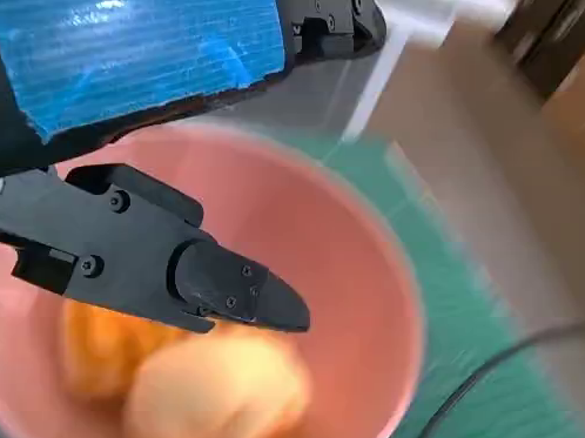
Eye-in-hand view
**Question:** In this picture, how far from the camera is pixel (396, 9)? Reply in plain English.
**Answer:** Maybe 0.94 m.

**Question:** Does pixel (324, 12) or pixel (497, 162) sit farther from the camera? Reply in plain English.
**Answer:** Farther: pixel (497, 162)

**Question:** distance pixel (532, 265) and pixel (289, 100)
Reply in plain English.
**Answer:** About 1.13 m.

**Question:** Tell me: pixel (511, 71) or pixel (294, 102), which is nearer the camera? Reply in plain English.
**Answer:** Pixel (294, 102) is closer.

**Question:** Where along the depth axis is pixel (289, 100), counting from the camera? Reply in plain English.
**Answer:** Somewhere near 1.30 m.

**Question:** I want to know how far pixel (532, 265) is from the camera. Reply in plain English.
**Answer:** The depth is 1.72 m.

